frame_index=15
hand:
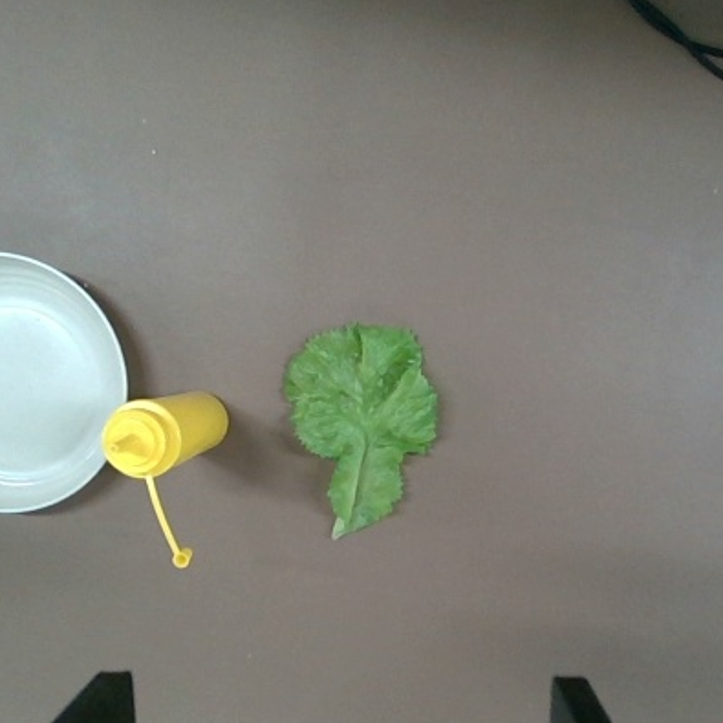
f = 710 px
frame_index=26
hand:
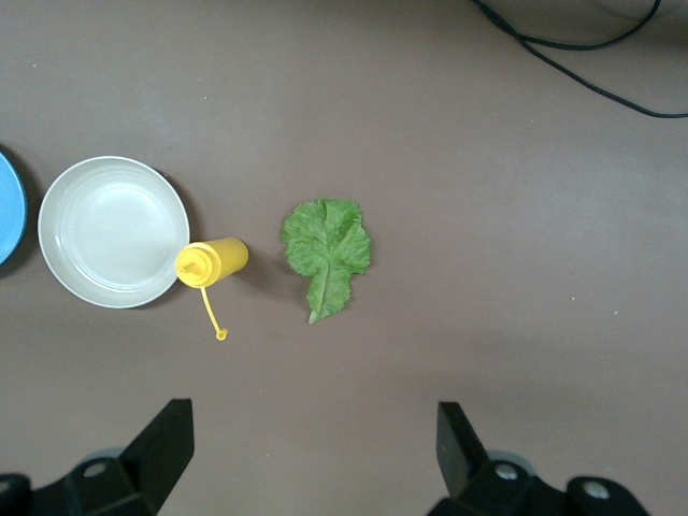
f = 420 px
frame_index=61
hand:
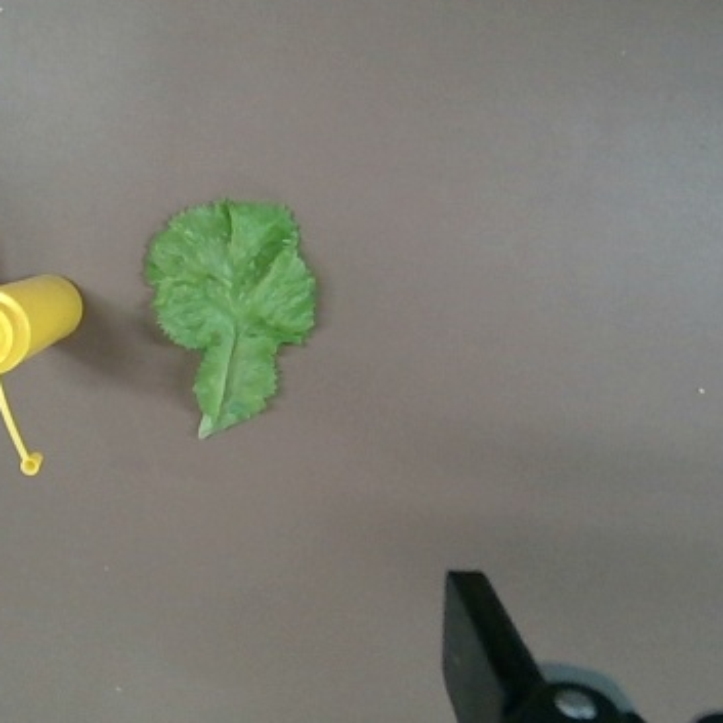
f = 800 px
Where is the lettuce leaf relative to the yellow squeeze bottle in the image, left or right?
right

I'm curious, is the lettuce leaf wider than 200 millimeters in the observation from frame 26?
no

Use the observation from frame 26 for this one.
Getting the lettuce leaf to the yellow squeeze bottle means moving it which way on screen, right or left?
left

